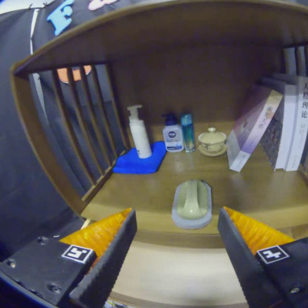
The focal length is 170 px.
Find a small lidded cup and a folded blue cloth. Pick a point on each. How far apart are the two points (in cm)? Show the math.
Small lidded cup: at (212, 139), depth ≈ 46.9 cm
Folded blue cloth: at (137, 162), depth ≈ 48.1 cm
Offset in the image plane ≈ 22.5 cm
Depth offset = 48.1 - 46.9 = 1.2 cm
Straight-line distance = sqrt(offset in the image plane^2 + depth offset^2) = sqrt(22.5^2 + 1.2^2) = 22.5 cm
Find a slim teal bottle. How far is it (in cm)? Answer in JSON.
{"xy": [188, 132], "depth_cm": 50.7}
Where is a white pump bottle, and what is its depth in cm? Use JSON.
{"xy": [139, 132], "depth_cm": 48.5}
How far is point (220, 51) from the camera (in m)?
0.397
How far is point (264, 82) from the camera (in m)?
0.372
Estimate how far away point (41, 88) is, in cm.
77.0
